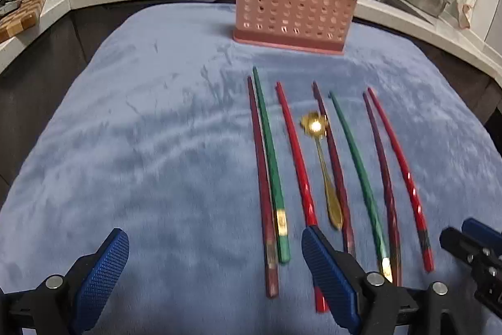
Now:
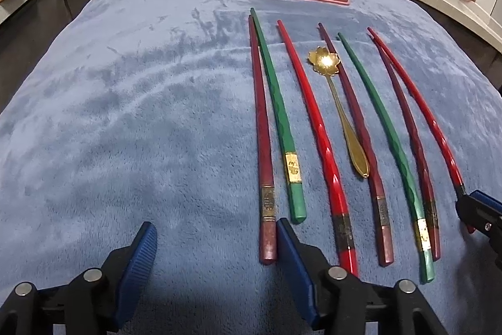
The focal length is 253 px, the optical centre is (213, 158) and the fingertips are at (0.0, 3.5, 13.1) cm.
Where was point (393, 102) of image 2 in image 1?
[372, 158]
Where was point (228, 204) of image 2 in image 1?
[233, 249]
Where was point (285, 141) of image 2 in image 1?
[277, 200]
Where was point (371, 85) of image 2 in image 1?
[353, 143]
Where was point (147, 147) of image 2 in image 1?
[169, 205]
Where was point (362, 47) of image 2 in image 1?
[350, 104]
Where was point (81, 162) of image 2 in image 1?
[116, 214]
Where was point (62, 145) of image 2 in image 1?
[98, 198]
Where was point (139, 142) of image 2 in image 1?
[163, 200]
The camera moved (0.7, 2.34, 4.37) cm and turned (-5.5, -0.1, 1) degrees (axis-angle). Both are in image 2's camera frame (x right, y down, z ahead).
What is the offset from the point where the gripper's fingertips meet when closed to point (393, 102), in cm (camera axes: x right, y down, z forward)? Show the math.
Match in image 1: (372, 158)
Lens distortion: too large to triangulate
Depth by eye ≈ 16.8 cm
Right of the camera ≈ 15.0 cm
Down from the camera ≈ -4.7 cm
Offset = (right, down, depth) − fingertips = (15.0, -4.7, 16.8) − (0.0, 3.5, 13.1) = (15.0, -8.2, 3.7) cm
Between the fingers? no
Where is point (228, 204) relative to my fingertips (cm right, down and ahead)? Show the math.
Match in image 1: (233, 249)
Lens distortion: too large to triangulate
Depth by eye ≈ 12.6 cm
Right of the camera = (x − centre x) × depth / focal length = (228 − 213) × 12.6 / 253 = 0.7 cm
Down from the camera = (y − centre y) × depth / focal length = (204 − 158) × 12.6 / 253 = 2.3 cm
Offset = (right, down, depth) − fingertips = (0.7, 2.3, 12.6) − (0.0, 3.5, 13.1) = (0.7, -1.2, -0.5) cm
Between the fingers? maybe
